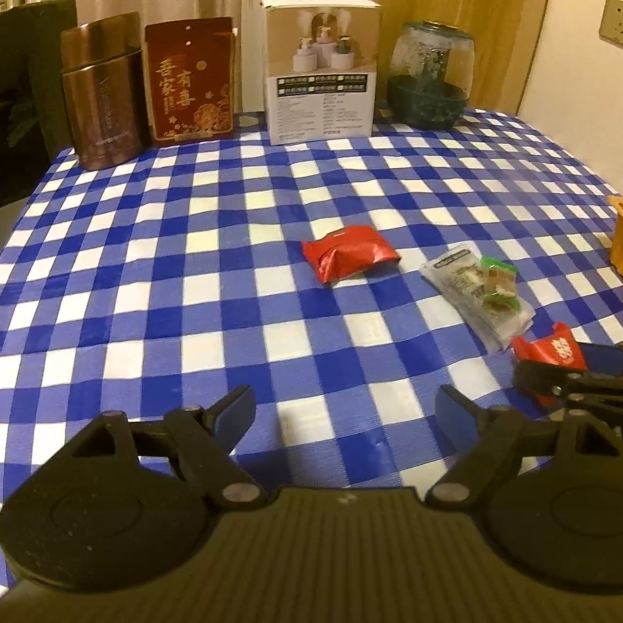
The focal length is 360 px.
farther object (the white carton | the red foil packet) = white carton
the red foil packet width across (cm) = 3.7
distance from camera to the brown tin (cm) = 29.3
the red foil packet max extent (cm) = 6.1
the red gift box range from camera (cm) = 33.9
